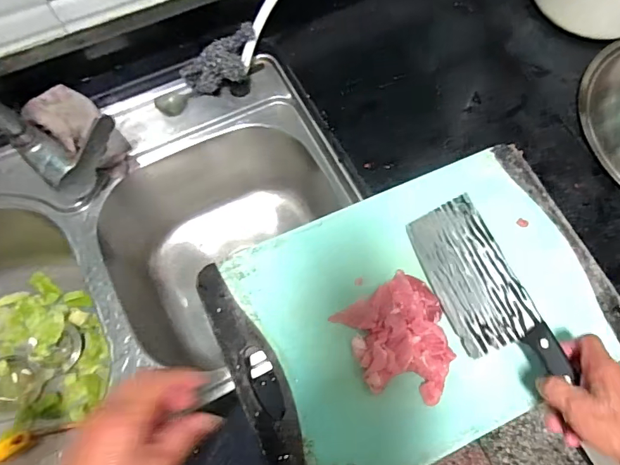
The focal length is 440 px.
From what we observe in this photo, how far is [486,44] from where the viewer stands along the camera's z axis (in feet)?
2.103

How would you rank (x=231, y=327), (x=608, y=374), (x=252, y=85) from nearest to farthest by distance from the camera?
(x=608, y=374), (x=231, y=327), (x=252, y=85)

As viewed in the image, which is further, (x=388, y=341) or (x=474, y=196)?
(x=474, y=196)

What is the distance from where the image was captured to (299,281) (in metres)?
0.501

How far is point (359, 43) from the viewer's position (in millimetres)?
640

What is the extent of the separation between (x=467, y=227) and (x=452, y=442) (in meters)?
0.235

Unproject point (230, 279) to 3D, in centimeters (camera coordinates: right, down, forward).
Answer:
(-8.8, 5.6, 50.2)

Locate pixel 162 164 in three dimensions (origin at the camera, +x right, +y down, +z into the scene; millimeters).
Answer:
(-206, -92, 664)

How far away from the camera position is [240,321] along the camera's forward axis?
48.1 centimetres

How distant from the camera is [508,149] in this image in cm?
55.6

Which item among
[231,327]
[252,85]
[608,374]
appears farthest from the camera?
[252,85]

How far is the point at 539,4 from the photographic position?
0.652 meters

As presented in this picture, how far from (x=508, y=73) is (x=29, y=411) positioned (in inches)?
32.91

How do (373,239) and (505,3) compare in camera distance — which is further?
(505,3)

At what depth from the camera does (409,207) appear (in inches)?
20.78

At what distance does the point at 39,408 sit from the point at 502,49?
0.845 meters

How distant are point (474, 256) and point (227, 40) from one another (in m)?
0.433

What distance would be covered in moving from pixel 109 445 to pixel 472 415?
333mm

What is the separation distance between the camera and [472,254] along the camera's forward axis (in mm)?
471

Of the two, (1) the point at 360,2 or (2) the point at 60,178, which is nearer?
(2) the point at 60,178

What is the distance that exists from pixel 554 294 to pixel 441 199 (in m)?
0.174

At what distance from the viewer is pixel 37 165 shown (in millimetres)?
549

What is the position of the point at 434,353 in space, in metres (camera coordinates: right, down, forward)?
(0.135, 0.130, 0.446)
